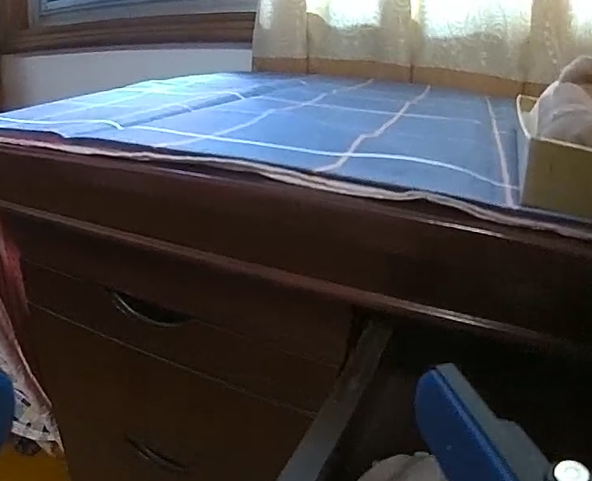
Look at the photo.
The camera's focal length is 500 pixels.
How far back from the lens is point column 489, row 445? Answer in centimetres. Digits only.
Answer:
8.3
Find the real distance, not the image one, between point column 388, row 207 and point column 588, row 69. Answer in centimetres. Digits only.
Answer:
17.0
Is point column 206, row 126 farther from the camera than point column 529, row 79? Reply YES or NO.
Answer:
NO.
